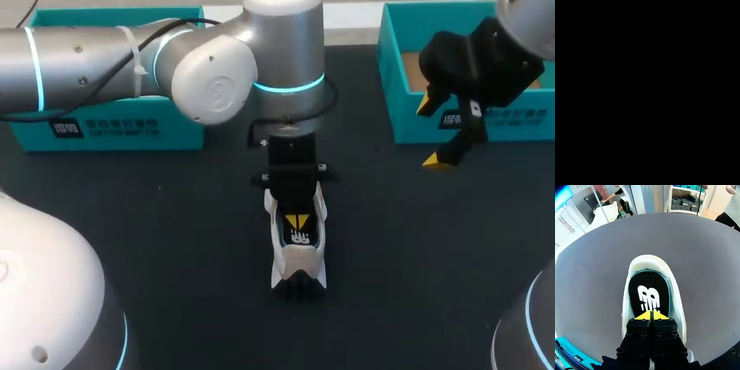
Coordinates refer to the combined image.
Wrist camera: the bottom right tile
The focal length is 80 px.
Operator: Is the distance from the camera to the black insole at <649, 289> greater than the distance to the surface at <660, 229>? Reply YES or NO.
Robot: NO
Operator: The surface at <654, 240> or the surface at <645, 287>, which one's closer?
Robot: surface at <645, 287>
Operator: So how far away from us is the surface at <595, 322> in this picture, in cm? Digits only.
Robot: 19.4
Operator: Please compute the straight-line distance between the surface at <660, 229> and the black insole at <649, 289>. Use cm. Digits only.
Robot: 24.5
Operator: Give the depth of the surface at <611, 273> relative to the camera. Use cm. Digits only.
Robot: 22.9
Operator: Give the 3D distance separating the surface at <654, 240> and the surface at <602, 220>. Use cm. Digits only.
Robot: 131.2
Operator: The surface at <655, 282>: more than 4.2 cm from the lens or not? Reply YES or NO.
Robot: YES
